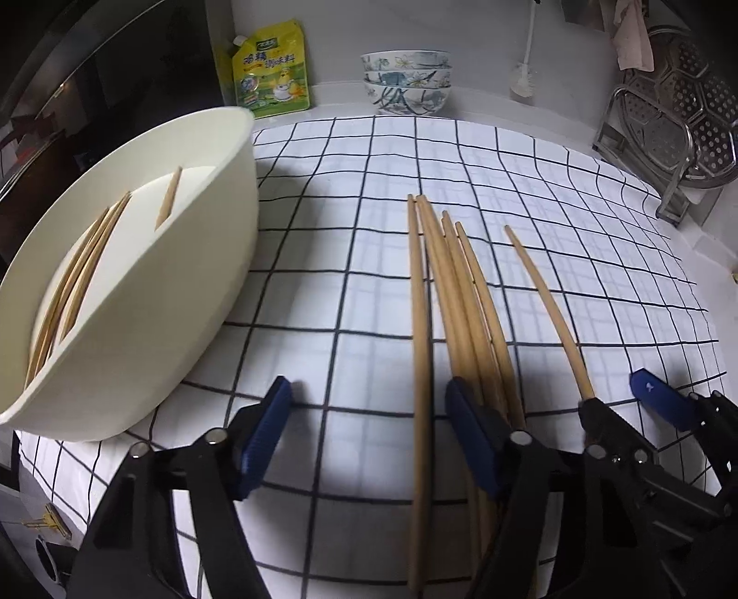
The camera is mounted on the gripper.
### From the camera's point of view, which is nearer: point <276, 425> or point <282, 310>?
point <276, 425>

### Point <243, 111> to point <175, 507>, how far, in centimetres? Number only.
23.7

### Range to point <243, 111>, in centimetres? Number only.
14.2

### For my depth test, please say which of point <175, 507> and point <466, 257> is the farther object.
point <466, 257>

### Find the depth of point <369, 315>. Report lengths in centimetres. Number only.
14.8

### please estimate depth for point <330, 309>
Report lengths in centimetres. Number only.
15.0

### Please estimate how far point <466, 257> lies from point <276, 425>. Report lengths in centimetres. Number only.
14.6

